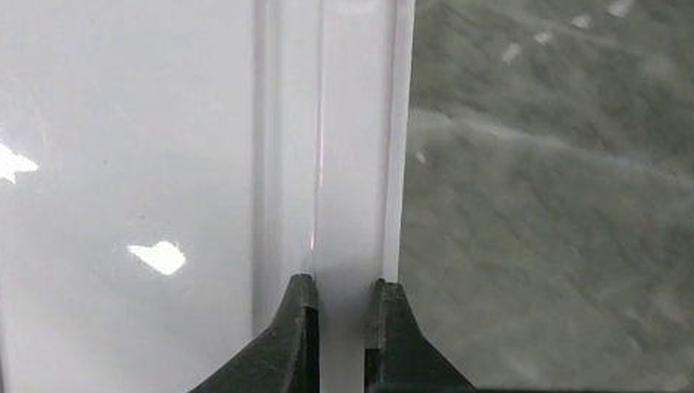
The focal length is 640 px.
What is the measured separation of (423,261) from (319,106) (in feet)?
0.175

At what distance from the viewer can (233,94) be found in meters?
0.152

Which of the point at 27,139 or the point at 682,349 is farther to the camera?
the point at 682,349

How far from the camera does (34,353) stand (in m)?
0.164

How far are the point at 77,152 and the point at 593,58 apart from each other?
13.0 centimetres

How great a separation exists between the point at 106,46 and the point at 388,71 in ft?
0.211

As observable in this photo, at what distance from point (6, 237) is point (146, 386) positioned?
0.050m

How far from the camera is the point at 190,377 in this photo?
168mm

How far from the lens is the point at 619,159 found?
0.170m

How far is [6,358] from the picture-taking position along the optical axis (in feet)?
0.536

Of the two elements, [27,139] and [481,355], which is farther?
[481,355]

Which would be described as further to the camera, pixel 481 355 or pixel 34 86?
pixel 481 355

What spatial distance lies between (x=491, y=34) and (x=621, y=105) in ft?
0.132

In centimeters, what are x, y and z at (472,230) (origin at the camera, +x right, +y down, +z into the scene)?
(3.4, 0.9, 17.3)

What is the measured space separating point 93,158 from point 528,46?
0.111 metres

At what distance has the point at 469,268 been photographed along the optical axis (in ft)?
0.574

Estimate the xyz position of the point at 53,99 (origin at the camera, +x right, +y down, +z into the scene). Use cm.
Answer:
(-6.7, -2.2, 15.2)

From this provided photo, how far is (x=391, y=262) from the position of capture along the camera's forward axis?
155 mm

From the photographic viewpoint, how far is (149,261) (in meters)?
0.161

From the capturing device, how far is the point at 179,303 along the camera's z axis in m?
0.164

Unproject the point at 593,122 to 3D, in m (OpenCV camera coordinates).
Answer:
(0.066, -0.020, 0.167)
